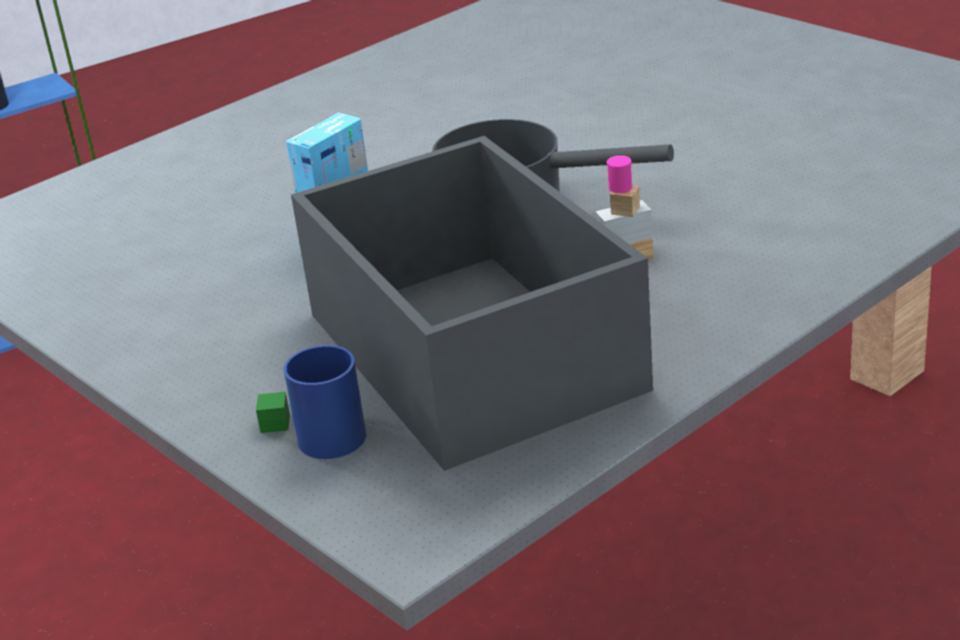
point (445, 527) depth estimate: 153cm.
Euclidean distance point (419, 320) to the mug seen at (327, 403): 15cm.
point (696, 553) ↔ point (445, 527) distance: 141cm.
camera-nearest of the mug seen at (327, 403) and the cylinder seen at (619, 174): The mug.
